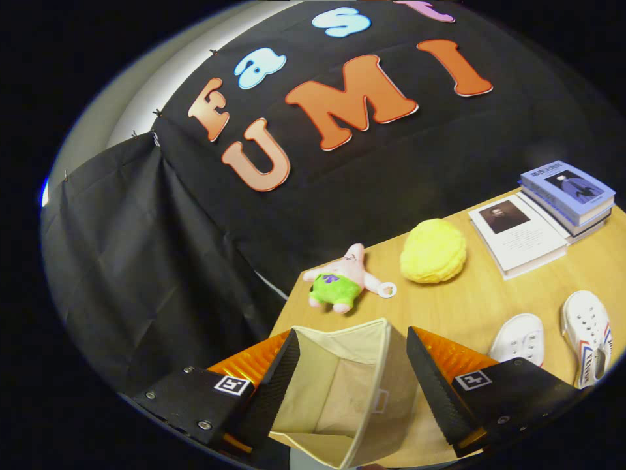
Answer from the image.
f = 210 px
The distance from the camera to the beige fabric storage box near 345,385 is 31.6 centimetres.
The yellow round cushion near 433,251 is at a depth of 35.8 centimetres.
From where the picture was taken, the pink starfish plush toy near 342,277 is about 48.9 centimetres away.
